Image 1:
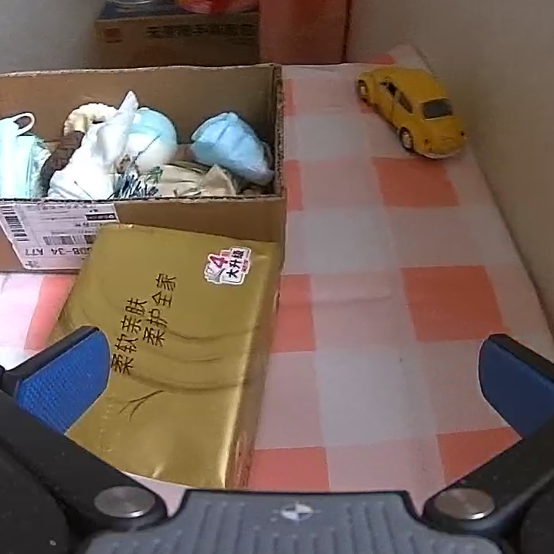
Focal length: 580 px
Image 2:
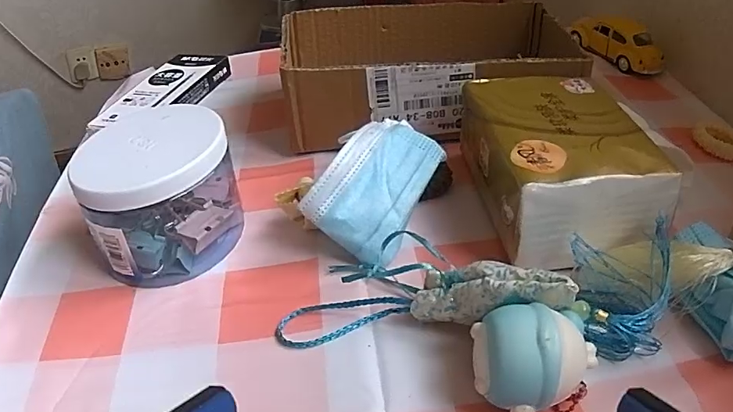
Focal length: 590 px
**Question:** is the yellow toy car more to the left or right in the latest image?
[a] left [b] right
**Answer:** [b] right

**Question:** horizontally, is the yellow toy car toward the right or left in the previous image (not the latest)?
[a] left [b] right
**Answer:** [b] right

